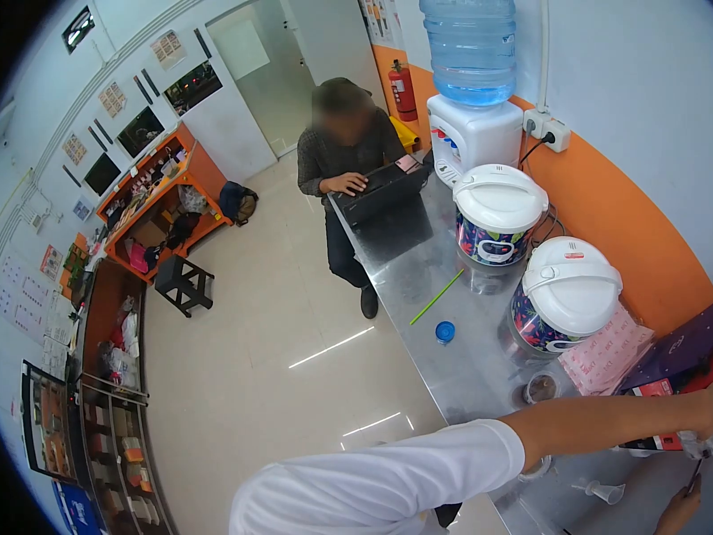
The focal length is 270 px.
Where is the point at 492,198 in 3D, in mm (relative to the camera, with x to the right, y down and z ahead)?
(351, -182, 635)

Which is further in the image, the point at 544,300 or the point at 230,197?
the point at 230,197

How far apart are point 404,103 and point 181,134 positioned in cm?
197.6

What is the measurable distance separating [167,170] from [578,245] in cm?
274.2

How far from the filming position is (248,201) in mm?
2385

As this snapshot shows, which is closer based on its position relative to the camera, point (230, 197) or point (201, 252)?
point (230, 197)

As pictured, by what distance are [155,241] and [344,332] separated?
250.7cm

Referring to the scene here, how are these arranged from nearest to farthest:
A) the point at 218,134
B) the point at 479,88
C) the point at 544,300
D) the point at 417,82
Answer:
1. the point at 544,300
2. the point at 479,88
3. the point at 417,82
4. the point at 218,134

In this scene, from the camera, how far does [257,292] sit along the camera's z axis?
1966mm

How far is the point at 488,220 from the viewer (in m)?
0.63

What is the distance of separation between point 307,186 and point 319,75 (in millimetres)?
1137

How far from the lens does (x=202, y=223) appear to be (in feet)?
8.01

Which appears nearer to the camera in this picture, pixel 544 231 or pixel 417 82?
pixel 544 231

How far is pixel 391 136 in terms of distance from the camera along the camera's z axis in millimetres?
1191

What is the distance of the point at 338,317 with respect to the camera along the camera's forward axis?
1.74 m

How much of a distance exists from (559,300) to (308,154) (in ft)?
3.57

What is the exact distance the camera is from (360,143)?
3.803 feet

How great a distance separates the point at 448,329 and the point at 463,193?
37.7cm

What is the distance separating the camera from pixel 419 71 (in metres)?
1.01

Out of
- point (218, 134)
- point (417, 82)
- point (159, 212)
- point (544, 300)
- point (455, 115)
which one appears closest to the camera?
point (544, 300)

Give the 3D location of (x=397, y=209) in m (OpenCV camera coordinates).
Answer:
(0.139, -0.198, 0.907)

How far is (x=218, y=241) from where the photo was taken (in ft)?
8.29

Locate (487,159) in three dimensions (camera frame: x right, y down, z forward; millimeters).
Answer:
(409, -350, 750)
